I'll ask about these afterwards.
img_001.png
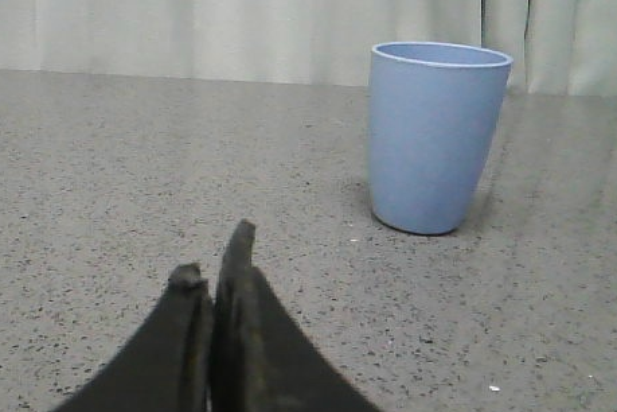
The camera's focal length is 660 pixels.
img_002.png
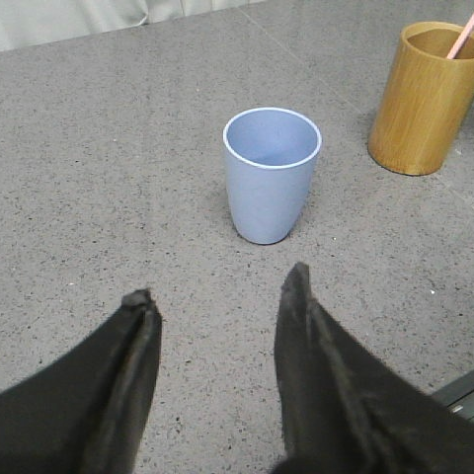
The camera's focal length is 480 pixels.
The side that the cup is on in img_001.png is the right.
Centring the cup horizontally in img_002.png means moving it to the left.
